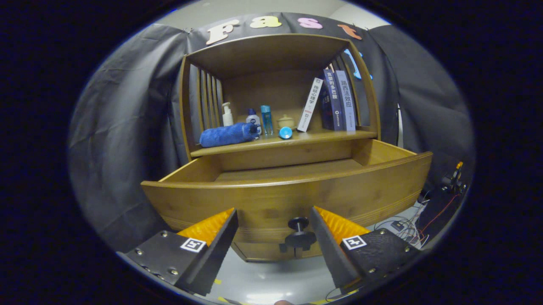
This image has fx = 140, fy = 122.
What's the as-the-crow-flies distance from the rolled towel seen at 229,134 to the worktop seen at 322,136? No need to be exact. The distance is about 10 inches.
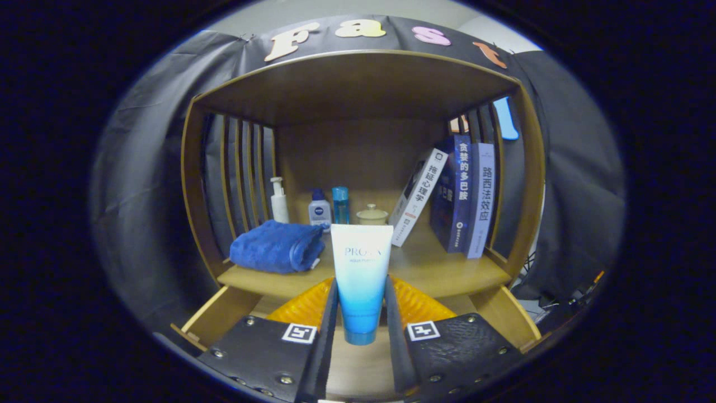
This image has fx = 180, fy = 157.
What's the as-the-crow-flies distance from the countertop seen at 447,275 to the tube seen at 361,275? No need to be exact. The distance is about 9 inches.
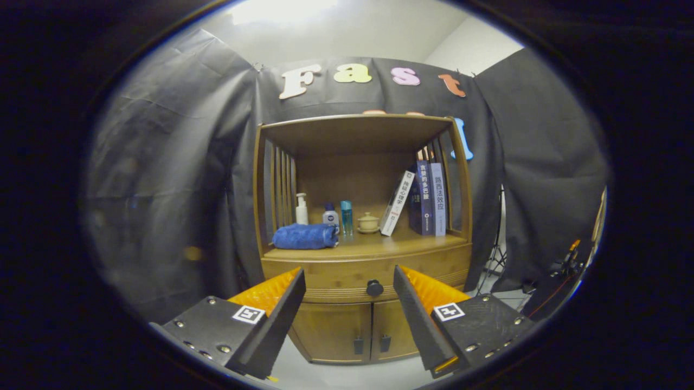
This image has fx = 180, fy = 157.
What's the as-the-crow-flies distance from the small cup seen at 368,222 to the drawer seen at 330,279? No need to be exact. The distance is about 12 inches.
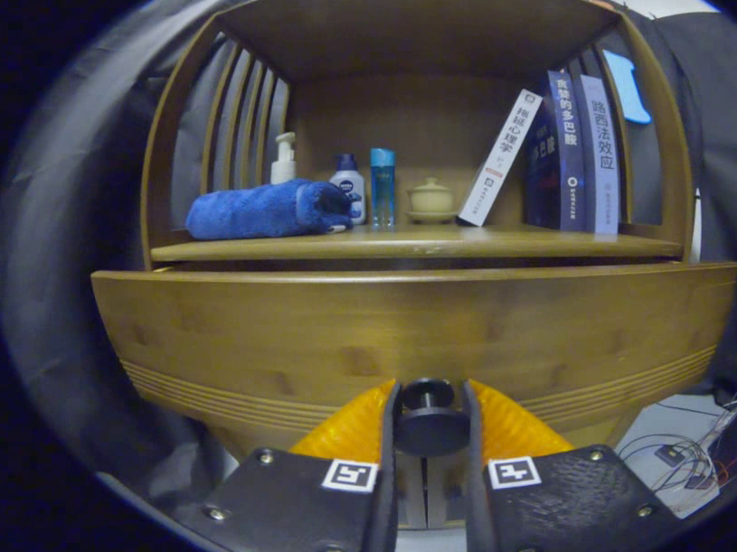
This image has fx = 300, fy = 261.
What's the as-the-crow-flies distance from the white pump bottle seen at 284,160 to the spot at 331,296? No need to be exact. The distance is about 16 inches.
